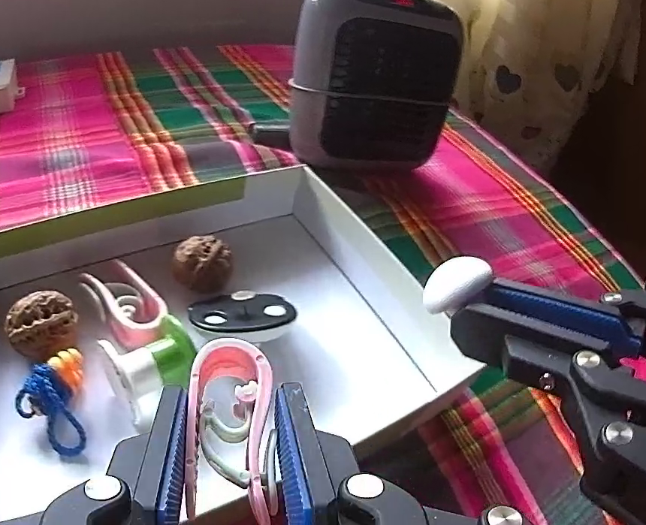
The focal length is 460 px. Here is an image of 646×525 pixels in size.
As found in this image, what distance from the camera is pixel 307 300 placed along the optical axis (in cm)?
22.9

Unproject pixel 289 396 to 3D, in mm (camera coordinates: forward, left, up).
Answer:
(108, 7, -32)

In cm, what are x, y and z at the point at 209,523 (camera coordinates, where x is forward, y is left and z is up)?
(12.3, 3.2, -8.0)

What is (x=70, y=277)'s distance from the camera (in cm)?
20.0

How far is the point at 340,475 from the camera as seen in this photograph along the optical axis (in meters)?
0.083

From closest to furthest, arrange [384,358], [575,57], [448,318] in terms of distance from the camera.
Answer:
[448,318]
[384,358]
[575,57]

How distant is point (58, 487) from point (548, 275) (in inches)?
12.23

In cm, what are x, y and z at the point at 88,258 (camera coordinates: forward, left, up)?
(20.5, 11.3, 0.2)

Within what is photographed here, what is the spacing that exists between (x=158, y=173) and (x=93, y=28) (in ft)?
1.030

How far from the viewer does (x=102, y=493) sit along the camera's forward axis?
0.222 ft

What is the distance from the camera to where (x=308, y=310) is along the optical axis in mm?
225

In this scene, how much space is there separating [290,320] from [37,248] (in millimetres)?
121

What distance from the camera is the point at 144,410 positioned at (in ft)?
0.498

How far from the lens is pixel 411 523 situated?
0.227ft

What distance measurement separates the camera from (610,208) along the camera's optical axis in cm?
91.1

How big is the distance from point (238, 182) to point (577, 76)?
788mm

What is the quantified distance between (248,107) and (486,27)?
0.520 m

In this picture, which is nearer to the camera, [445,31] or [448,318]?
[448,318]

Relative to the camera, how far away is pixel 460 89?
75.4cm

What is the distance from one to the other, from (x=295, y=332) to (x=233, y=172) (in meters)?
0.131

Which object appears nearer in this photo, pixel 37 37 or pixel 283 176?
pixel 283 176

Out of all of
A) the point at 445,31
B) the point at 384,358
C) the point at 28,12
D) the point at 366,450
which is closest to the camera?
the point at 366,450

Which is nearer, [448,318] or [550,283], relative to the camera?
[448,318]
